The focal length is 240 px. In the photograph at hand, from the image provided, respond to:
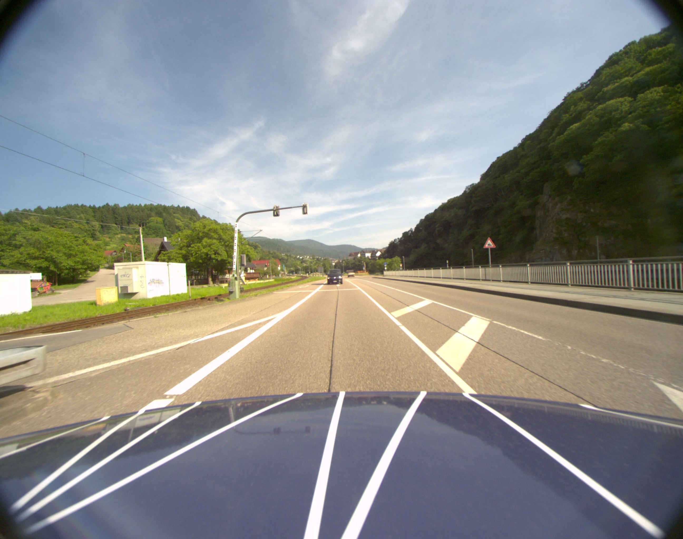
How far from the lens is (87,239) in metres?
56.6

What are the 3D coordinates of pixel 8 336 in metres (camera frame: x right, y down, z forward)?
(-11.57, 2.21, 8.29)

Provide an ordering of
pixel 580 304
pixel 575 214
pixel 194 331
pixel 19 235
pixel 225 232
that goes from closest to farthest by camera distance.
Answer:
pixel 194 331
pixel 580 304
pixel 225 232
pixel 19 235
pixel 575 214

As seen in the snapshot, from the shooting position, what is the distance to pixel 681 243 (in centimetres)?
4774

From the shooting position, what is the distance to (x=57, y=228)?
5387 centimetres

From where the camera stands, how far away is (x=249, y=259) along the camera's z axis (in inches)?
2018

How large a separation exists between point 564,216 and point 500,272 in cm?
7547

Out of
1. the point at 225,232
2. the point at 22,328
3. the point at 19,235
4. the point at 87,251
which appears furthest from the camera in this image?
the point at 19,235

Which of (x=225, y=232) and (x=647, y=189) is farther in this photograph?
(x=647, y=189)

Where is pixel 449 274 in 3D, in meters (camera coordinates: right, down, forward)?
(10.58, 0.28, 23.76)

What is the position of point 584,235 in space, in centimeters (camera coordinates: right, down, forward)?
(6085, -917, 6044)

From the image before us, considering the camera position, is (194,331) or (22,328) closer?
(194,331)

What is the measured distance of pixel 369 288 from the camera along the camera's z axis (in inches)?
827

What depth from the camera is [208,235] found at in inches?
1720

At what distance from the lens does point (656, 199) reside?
50.5 metres

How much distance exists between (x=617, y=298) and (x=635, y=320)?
2864 millimetres

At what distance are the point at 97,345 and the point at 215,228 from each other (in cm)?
3864

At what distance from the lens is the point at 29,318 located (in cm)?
1166

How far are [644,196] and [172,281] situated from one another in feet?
331

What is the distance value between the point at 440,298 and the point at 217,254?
152ft

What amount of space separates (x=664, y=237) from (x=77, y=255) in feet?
384

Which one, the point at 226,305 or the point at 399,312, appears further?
the point at 226,305

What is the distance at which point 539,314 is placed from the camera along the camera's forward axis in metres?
7.67
